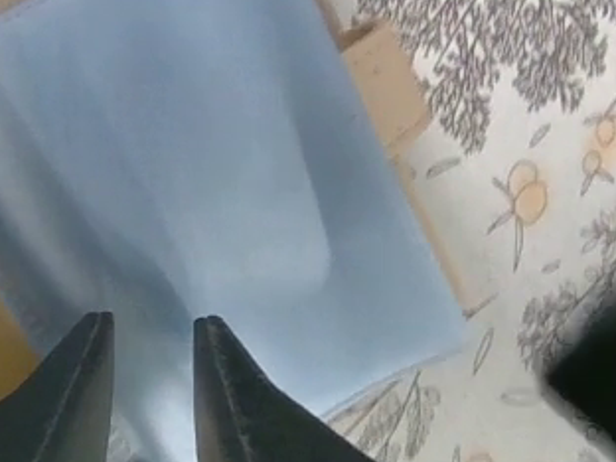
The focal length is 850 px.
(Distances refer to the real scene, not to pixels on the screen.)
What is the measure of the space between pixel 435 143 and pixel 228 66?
0.192 feet

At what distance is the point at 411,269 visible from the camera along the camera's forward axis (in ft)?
0.599

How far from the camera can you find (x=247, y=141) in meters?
0.158

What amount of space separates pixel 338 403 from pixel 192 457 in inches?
1.32

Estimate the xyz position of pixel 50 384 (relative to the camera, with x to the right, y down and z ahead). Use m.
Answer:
(-0.032, 0.019, 0.103)

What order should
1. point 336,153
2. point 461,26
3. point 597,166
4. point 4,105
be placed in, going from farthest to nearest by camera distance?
point 597,166 > point 461,26 > point 336,153 > point 4,105

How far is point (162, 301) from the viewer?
6.10 inches

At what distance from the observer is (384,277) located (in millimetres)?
179

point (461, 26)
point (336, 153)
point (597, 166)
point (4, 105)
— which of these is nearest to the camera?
point (4, 105)

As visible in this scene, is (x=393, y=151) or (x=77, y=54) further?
(x=393, y=151)

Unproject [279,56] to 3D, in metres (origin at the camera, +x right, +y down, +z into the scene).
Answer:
(-0.006, -0.032, 0.158)

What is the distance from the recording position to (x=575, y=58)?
21.6cm

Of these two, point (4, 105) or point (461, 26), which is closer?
point (4, 105)

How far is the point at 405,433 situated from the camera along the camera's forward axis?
19.7cm

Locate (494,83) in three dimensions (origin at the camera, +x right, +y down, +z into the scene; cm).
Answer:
(4.1, -3.3, 20.2)

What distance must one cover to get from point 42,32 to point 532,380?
0.475 ft

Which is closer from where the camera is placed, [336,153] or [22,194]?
[22,194]

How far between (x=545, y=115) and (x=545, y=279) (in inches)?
1.55

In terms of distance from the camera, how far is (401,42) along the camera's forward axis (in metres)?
0.185

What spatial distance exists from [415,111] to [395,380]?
59mm

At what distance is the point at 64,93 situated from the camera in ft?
0.459

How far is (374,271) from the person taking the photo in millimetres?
178

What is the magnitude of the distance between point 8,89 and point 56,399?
0.202ft
